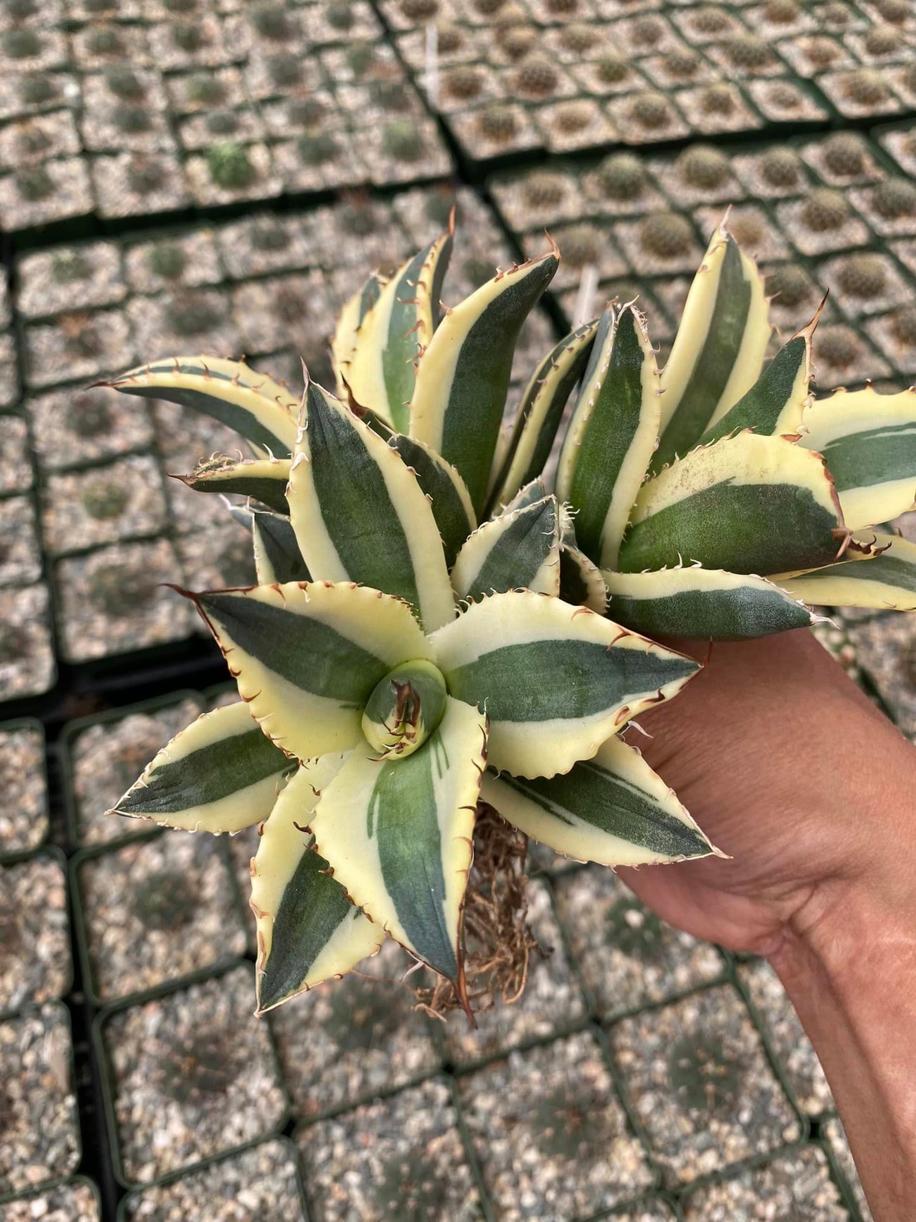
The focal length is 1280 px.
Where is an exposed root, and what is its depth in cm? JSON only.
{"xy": [490, 923], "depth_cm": 41.4}
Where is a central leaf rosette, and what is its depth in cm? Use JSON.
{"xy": [404, 709], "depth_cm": 28.0}
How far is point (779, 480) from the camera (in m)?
0.28
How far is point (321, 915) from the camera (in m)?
0.29
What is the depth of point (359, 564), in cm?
29.7
